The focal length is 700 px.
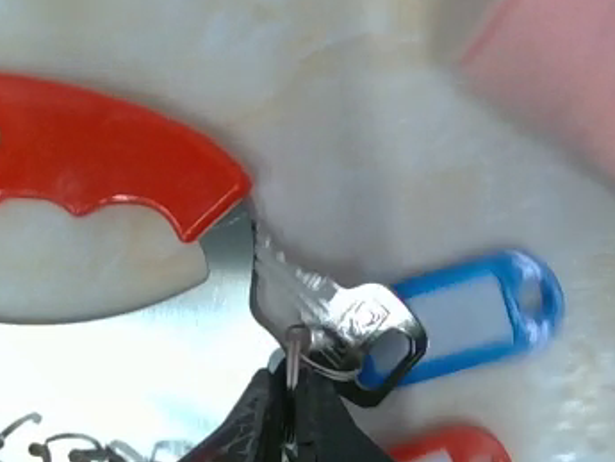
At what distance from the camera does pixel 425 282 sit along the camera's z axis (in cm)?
14.6

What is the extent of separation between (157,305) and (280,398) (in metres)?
0.044

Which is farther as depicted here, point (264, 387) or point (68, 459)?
point (68, 459)

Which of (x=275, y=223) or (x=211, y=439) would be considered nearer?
(x=211, y=439)

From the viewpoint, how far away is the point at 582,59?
123mm

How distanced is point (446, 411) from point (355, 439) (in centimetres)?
5.4

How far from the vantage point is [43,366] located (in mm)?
159

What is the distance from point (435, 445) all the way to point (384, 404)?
14 millimetres

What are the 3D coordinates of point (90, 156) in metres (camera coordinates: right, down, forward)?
(-0.047, -0.016, 0.154)

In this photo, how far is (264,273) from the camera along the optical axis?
15.2cm

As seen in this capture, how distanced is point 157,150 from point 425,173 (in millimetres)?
57

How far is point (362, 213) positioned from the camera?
150mm

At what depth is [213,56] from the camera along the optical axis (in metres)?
0.154

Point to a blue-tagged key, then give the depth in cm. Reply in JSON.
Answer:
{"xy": [455, 323], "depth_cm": 14.4}

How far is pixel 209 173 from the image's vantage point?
0.150 metres

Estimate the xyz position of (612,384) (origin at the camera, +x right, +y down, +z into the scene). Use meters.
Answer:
(0.064, 0.032, 0.143)

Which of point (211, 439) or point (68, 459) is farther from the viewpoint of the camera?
point (68, 459)

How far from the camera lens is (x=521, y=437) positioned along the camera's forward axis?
146 mm
